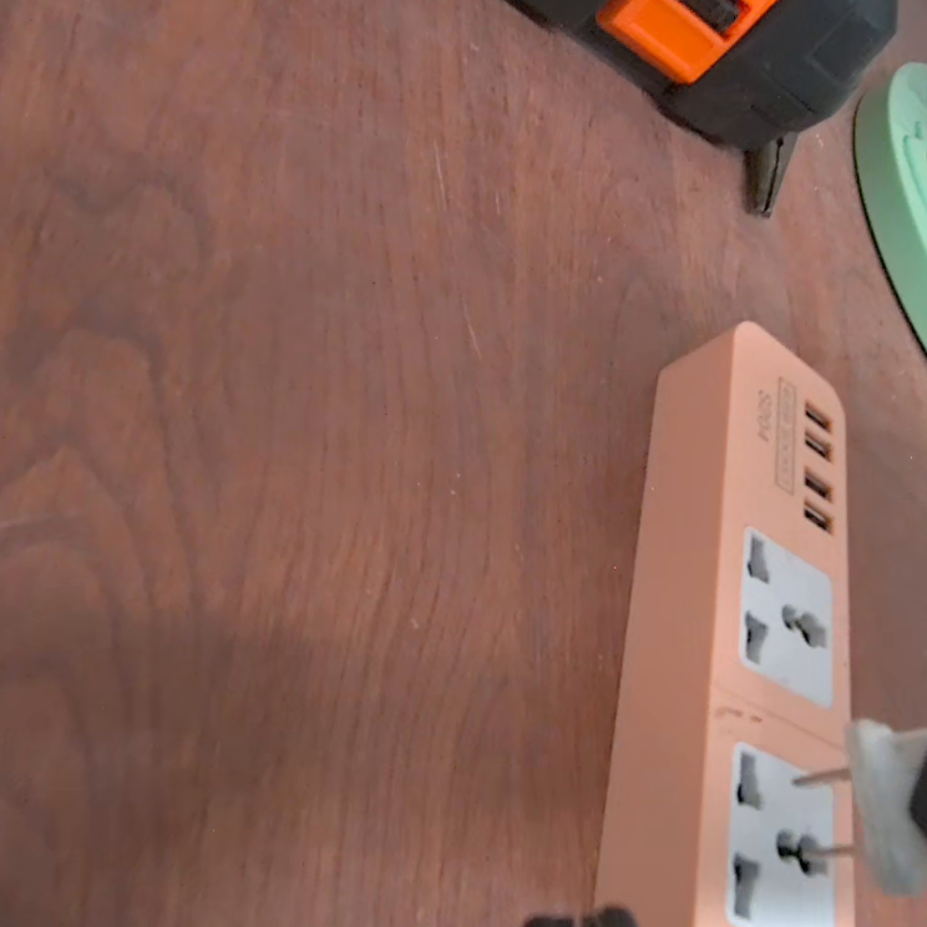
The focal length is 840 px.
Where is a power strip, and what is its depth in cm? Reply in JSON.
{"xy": [732, 884], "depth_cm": 15.8}
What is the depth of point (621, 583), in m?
0.205
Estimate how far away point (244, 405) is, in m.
0.158
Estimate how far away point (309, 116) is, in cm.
18.9
